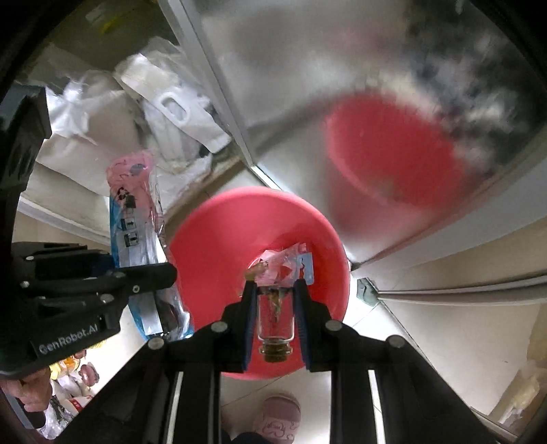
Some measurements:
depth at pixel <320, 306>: 0.089 m.
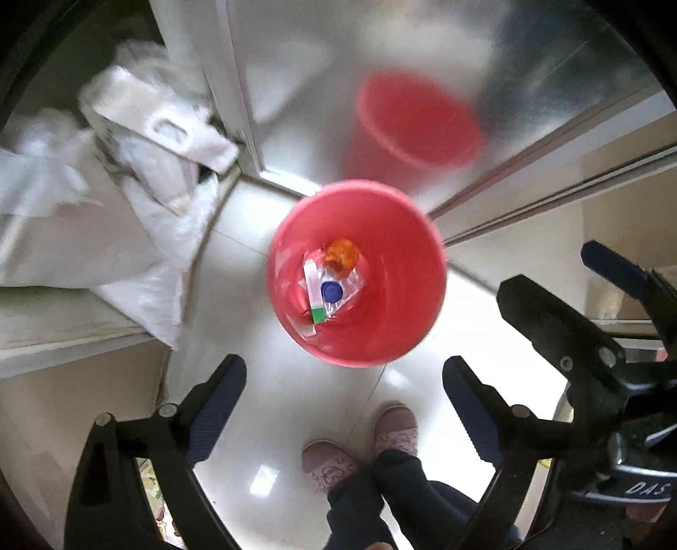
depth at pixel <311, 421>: 0.449 m.
